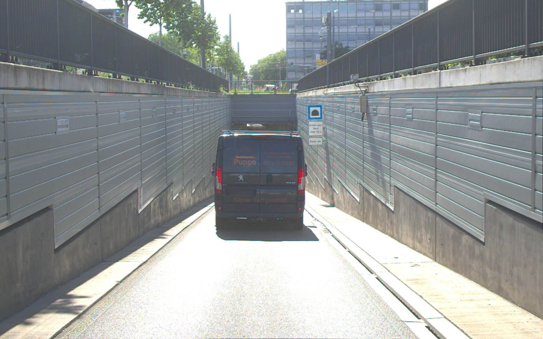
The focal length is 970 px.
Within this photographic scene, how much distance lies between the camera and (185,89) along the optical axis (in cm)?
2930

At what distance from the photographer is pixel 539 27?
31.8 feet

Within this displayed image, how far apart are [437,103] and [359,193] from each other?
1251 cm

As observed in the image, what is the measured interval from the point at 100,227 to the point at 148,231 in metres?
5.22

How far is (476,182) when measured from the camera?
11.8m

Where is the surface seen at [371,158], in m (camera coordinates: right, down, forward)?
(2.51, -0.19, 23.93)

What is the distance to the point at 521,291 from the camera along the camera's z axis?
31.7ft

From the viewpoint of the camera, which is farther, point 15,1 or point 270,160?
point 270,160

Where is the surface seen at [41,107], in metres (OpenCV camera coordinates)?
(-2.37, -0.61, 10.06)

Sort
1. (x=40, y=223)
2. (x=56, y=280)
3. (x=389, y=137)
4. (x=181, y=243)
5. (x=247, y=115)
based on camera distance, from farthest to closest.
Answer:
(x=247, y=115) > (x=389, y=137) > (x=181, y=243) > (x=56, y=280) > (x=40, y=223)

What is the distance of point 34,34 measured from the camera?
10.7 m

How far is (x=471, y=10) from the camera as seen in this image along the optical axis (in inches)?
513

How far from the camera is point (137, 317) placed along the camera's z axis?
9388mm

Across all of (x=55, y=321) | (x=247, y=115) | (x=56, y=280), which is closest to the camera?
(x=55, y=321)

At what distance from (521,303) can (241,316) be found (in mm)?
2797

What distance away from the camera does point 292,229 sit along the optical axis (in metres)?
23.2

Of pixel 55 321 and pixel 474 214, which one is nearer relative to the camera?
pixel 55 321

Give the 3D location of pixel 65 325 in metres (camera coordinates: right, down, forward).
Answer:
(-1.81, 1.41, 8.62)

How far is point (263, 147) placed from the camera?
825 inches

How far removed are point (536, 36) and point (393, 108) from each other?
981 centimetres

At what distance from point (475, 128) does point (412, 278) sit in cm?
223

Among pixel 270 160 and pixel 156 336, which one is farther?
pixel 270 160

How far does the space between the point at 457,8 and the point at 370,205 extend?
426 inches
